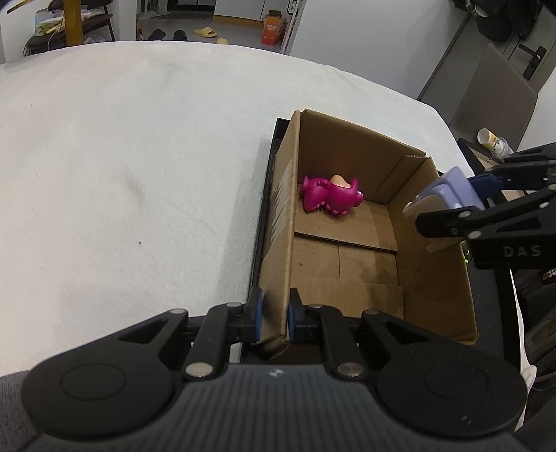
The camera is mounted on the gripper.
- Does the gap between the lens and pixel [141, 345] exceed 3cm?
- Yes
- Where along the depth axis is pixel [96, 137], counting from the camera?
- 28cm
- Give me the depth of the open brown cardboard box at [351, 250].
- 27cm
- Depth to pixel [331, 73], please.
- 55cm
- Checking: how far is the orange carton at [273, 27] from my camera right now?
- 161cm
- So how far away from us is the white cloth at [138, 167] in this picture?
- 27cm
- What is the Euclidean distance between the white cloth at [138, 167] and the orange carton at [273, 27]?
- 208cm
